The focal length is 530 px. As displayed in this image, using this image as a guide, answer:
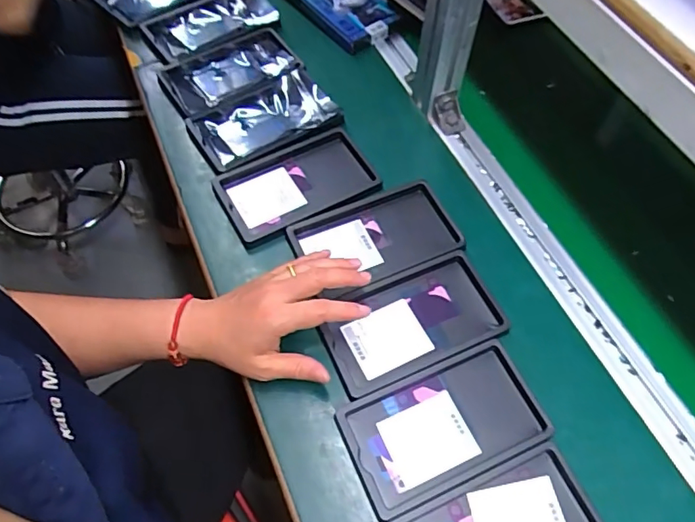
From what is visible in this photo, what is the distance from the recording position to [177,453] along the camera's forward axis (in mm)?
645

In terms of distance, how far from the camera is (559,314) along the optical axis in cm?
50.6

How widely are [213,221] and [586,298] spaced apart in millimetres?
384

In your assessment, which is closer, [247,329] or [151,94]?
[247,329]

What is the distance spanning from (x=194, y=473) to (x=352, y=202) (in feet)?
1.27

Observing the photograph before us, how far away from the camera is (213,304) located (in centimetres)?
45.9

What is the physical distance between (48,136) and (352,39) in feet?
2.21

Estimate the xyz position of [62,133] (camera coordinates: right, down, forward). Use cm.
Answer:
(-54.5, -24.4, 100.8)

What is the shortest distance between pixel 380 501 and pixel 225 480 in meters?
0.31

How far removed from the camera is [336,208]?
1.791ft

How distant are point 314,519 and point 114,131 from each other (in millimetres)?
847

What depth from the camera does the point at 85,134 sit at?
101.0cm

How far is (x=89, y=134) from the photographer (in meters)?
1.01

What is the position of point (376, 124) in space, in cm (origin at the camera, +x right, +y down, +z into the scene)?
(3.5, -16.9, 65.3)

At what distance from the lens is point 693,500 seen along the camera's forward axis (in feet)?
1.41

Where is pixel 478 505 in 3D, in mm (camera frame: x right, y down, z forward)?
(102, 191, 411)

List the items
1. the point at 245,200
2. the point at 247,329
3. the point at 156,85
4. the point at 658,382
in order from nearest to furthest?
the point at 247,329 → the point at 658,382 → the point at 245,200 → the point at 156,85

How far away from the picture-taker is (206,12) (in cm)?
71.4

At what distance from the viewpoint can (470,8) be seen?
520 millimetres

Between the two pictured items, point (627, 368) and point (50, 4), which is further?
point (50, 4)

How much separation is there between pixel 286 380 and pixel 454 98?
37.2 centimetres

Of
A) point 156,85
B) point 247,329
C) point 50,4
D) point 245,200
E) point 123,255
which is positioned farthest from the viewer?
point 123,255

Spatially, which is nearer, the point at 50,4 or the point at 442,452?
the point at 442,452
